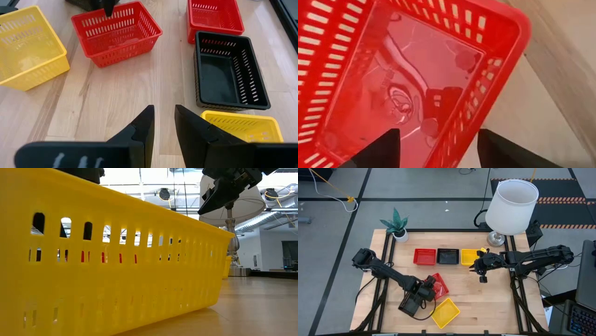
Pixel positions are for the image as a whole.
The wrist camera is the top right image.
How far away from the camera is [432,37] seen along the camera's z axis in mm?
166

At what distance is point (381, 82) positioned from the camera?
6.91 inches

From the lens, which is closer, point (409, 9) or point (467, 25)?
point (467, 25)

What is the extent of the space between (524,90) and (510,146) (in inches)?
3.19

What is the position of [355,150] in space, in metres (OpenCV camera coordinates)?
(-0.074, 0.054, 0.181)

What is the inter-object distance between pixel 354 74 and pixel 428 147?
8.0 cm

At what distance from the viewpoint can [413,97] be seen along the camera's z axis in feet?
0.57

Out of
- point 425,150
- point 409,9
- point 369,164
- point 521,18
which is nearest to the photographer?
point 369,164

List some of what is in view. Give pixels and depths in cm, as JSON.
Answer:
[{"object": "loose red basket", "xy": [400, 77], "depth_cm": 17.3}, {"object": "side wall", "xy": [463, 150], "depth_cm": 10.3}]

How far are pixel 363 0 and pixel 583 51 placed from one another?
0.473 ft

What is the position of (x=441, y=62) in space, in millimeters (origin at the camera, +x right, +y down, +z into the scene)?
(-4, -15, 167)

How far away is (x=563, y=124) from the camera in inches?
6.24

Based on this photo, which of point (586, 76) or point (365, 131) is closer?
point (586, 76)

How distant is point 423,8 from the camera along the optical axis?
13.6 centimetres

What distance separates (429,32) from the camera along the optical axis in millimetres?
166

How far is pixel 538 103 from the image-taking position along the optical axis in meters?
0.16

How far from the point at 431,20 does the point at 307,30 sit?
0.255 feet

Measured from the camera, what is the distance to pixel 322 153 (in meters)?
0.18
